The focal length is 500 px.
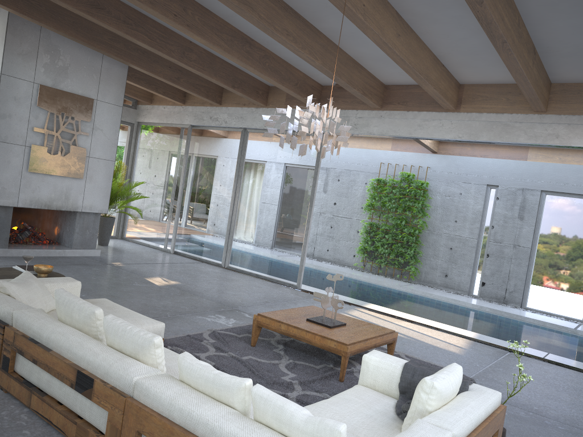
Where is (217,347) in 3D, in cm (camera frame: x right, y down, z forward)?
(-71, 124, 485)

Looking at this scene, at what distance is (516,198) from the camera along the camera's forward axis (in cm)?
1066

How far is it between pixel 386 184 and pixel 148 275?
21.5ft

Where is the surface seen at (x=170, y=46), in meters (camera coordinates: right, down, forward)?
(-1.77, -2.51, 7.39)

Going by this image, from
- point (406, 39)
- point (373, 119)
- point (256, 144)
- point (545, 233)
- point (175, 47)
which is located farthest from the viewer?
point (545, 233)

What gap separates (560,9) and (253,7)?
9.80ft

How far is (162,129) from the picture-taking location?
11102mm

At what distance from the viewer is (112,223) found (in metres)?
10.3

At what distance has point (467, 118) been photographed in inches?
278

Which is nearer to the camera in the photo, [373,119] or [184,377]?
[184,377]

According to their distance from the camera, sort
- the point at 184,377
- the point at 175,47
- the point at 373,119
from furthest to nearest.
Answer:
1. the point at 373,119
2. the point at 175,47
3. the point at 184,377

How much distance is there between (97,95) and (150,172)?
2.95 m

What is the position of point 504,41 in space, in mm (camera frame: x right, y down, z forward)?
(1991, -1660, 4727)

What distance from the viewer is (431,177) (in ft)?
38.6

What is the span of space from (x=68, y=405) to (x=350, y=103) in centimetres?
645

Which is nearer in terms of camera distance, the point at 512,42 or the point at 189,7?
the point at 512,42

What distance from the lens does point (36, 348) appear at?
3.12 metres

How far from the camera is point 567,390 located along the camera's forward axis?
209 inches

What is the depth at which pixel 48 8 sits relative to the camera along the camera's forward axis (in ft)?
23.2

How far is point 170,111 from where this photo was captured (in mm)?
10893

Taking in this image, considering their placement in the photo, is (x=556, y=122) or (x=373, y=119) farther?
(x=373, y=119)

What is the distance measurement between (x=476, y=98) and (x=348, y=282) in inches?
201

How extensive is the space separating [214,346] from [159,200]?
6696 mm
